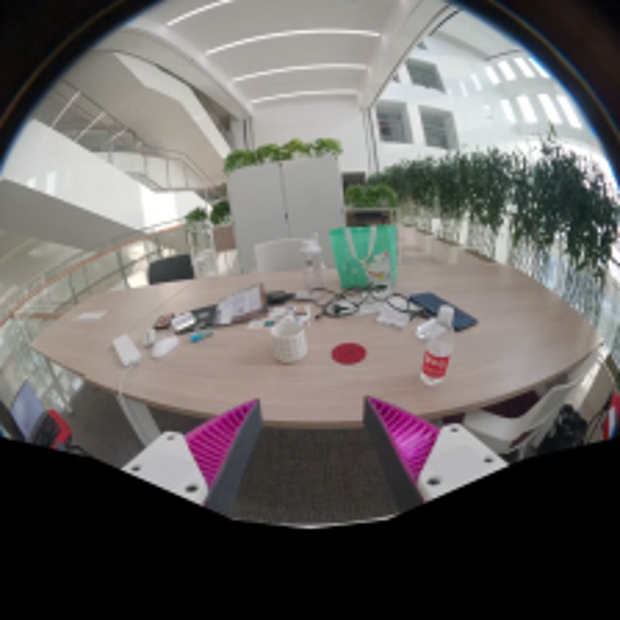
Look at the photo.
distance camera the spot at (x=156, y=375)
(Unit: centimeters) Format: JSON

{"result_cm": 59}

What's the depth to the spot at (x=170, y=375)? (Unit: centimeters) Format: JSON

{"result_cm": 59}

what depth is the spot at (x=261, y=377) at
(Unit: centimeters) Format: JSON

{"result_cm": 57}

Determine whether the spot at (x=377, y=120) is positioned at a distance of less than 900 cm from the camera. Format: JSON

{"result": true}

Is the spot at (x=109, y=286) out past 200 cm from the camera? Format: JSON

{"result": true}

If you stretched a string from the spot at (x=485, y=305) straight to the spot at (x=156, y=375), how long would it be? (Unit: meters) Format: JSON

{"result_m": 1.18}

